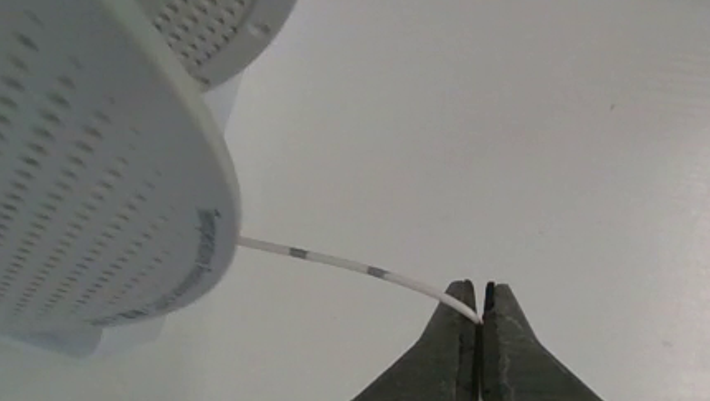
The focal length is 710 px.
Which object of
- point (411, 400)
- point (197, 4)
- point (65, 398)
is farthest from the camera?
point (65, 398)

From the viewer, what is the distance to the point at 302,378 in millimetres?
319

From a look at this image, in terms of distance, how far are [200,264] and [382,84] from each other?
8.29 inches

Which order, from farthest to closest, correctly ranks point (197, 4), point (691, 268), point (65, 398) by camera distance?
point (65, 398) → point (691, 268) → point (197, 4)

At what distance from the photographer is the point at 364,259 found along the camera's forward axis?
319 millimetres

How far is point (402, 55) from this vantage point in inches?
12.70

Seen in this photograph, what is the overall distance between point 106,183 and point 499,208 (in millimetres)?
232

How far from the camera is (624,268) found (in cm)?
30.4

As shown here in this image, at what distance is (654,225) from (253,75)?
0.19 m

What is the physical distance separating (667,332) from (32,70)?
288 mm

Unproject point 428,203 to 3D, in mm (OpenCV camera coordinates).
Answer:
(34, 1, 317)

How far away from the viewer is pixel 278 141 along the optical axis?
12.85 inches

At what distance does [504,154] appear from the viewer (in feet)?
1.03

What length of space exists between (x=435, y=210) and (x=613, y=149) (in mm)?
86

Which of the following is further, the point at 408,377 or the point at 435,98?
the point at 435,98

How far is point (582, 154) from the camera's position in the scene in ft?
1.02

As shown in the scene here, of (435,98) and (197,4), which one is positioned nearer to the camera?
(197,4)

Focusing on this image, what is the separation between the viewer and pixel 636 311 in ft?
0.99

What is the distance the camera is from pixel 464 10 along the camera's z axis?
32.1 centimetres

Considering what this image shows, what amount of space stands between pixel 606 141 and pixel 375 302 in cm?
12.7

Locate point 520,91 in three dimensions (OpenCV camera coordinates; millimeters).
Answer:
(76, -50, 315)

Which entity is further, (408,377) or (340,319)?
(340,319)

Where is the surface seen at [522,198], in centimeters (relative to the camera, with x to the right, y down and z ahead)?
(7.6, -0.1, 31.2)
